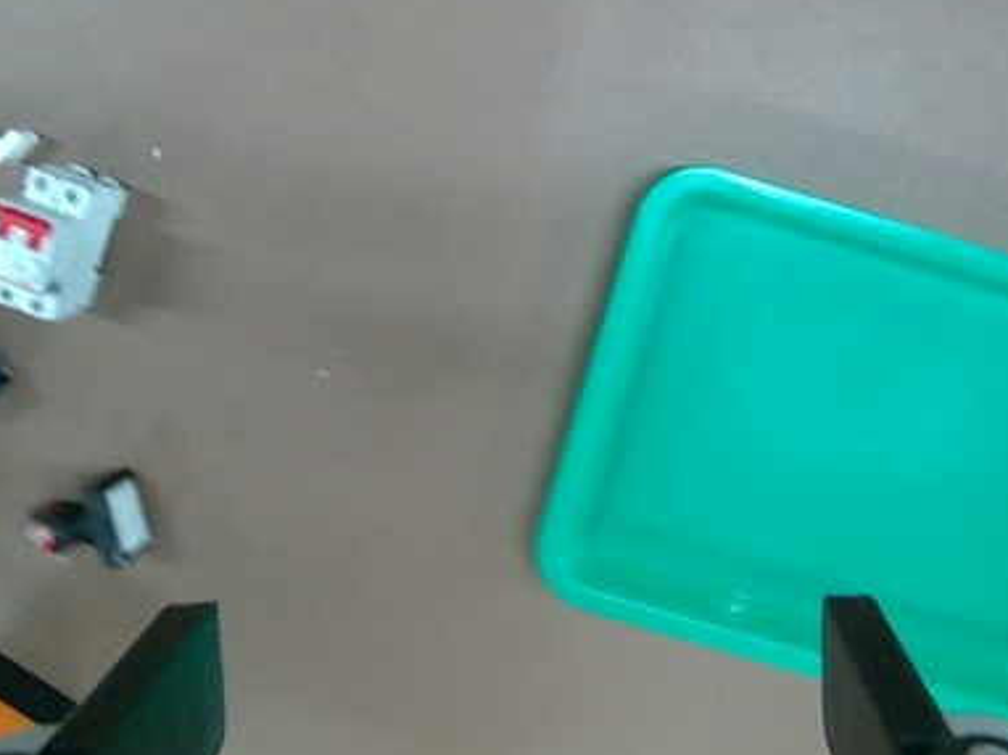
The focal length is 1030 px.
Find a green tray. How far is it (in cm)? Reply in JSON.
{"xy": [837, 399], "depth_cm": 59.3}
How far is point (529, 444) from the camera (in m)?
0.60
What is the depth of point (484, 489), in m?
0.60
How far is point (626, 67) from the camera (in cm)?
57.4
